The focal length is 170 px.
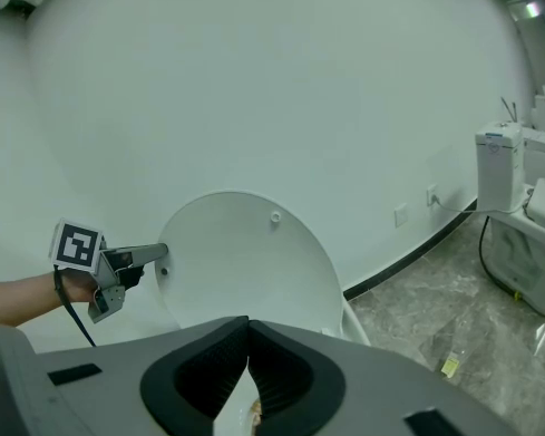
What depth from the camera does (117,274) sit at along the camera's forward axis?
192mm

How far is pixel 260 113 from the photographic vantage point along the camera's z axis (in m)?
0.509

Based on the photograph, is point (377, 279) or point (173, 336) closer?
point (173, 336)

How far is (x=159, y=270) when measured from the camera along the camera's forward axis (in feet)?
0.903

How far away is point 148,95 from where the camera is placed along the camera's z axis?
426 millimetres

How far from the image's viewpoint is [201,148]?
0.516 meters

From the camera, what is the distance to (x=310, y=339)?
0.238ft

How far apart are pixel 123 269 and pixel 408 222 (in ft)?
3.377

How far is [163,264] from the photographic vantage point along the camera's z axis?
0.905ft

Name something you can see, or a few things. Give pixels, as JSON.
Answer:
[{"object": "lid", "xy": [245, 253]}]

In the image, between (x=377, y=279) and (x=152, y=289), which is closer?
(x=152, y=289)

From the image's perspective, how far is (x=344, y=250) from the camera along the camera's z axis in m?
0.697

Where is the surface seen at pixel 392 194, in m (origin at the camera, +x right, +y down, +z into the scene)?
(0.513, -0.108, 0.651)

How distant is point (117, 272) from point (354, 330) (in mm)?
465

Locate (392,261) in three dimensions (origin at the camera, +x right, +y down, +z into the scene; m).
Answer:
(0.624, 0.207, 0.762)

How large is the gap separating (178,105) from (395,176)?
850mm

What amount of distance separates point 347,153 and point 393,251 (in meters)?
0.539

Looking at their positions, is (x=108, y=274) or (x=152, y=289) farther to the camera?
(x=152, y=289)
